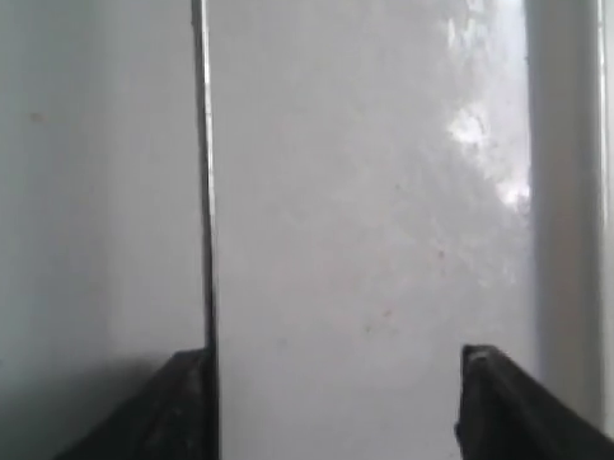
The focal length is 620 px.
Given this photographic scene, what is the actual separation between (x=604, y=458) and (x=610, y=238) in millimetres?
127

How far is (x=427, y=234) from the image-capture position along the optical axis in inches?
6.09

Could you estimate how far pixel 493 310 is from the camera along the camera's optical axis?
0.17m

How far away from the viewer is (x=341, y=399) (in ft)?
0.48

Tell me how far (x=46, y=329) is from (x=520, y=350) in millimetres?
122

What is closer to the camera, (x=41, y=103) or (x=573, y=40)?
(x=41, y=103)

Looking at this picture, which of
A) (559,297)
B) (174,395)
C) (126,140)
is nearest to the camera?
(174,395)

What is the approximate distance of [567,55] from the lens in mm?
171

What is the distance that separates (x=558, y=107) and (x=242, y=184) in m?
0.10

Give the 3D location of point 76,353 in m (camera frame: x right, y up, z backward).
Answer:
(-0.043, -0.023, -0.119)

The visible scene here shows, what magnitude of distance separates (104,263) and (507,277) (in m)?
0.10

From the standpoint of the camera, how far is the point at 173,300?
0.413ft

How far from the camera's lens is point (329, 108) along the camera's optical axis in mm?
138

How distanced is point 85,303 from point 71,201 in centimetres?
1.9

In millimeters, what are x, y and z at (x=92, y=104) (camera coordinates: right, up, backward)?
(-39, 23, -115)

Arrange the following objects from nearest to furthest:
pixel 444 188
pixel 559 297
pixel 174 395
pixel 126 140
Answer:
pixel 174 395, pixel 126 140, pixel 444 188, pixel 559 297

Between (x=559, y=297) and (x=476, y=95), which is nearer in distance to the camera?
(x=476, y=95)

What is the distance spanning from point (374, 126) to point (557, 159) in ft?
0.20

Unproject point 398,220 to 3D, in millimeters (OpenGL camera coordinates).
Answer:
(22, 2, -150)

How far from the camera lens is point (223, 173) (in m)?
0.13

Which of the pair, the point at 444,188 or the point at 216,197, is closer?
the point at 216,197

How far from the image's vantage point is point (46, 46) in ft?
0.36

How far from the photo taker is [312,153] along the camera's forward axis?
137 mm
